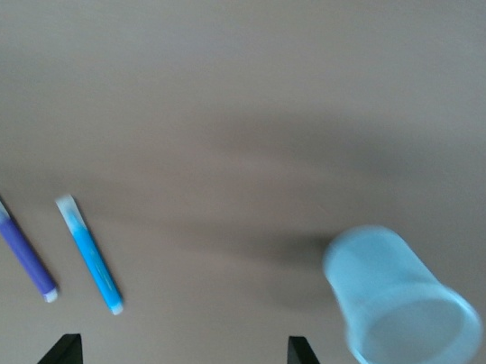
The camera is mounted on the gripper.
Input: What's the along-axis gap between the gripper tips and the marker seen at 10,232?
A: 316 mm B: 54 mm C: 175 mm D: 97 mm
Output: C
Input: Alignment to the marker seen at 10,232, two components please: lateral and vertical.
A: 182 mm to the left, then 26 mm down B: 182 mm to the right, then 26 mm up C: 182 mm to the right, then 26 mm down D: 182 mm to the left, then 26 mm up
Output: D
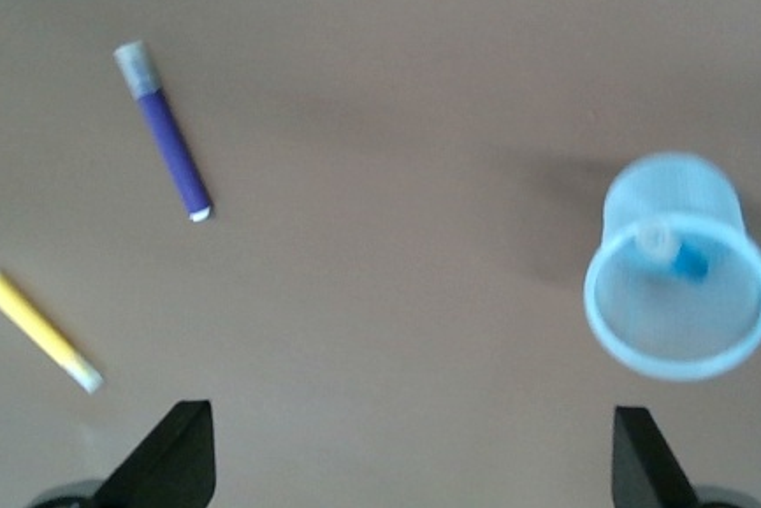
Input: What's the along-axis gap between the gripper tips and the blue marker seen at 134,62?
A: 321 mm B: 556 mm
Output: A
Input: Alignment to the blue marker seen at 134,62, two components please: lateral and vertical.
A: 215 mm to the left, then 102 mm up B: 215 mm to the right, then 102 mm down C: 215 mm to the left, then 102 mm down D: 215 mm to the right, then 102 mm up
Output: A
